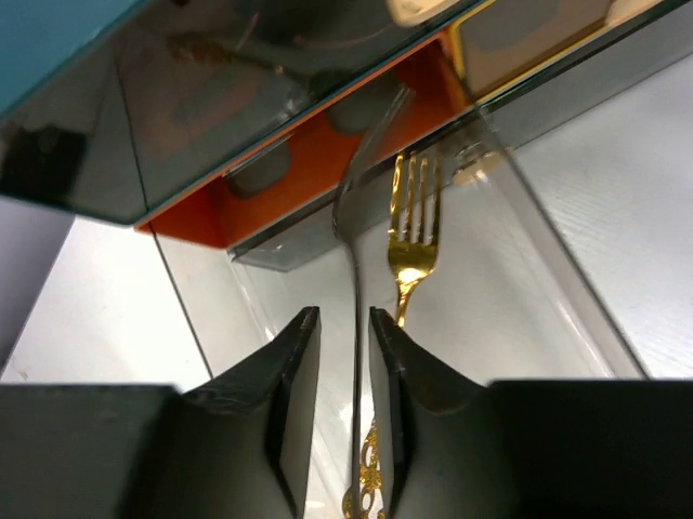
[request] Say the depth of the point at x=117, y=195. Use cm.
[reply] Estimated at 17.4cm.
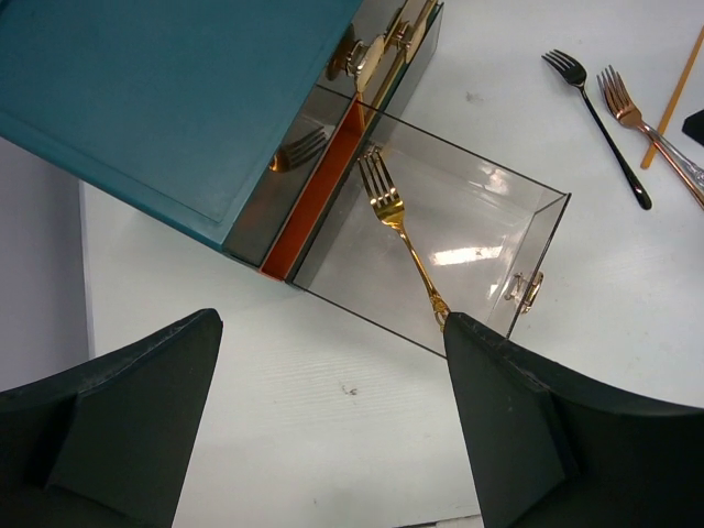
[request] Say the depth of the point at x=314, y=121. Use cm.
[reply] Estimated at 28.4cm.
